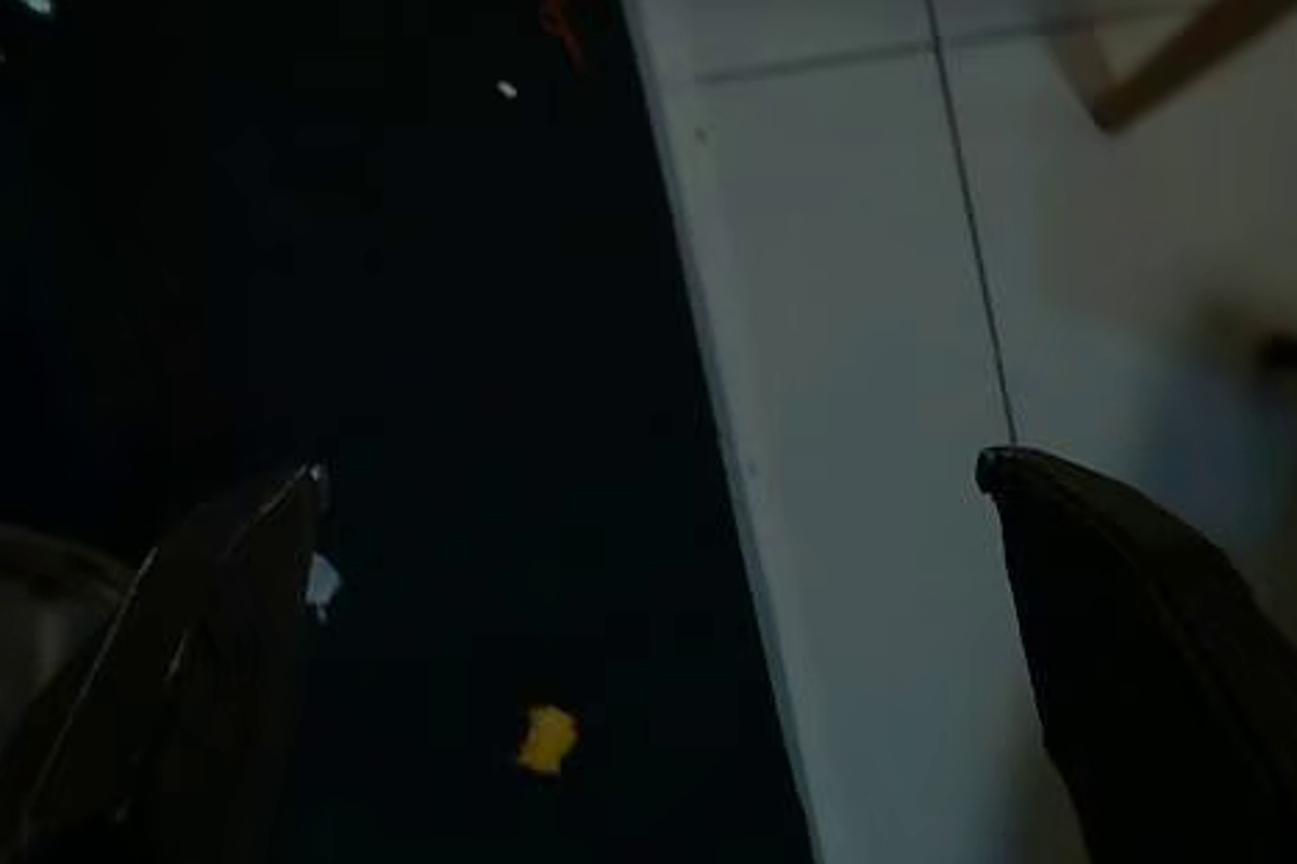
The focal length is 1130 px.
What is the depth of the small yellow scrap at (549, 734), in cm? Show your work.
Real size ~ 3.5 cm
Edges: (540, 774), (556, 709)
Size in pixels = sqrt((556 - 540)**2 + (774 - 709)**2) = 67 px
Depth = focal length * real size / size in pixels = 1130 * 3.5 / 67 = 59.0 cm
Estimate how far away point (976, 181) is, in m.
0.728
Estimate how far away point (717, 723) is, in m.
0.644
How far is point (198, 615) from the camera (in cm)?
7.9
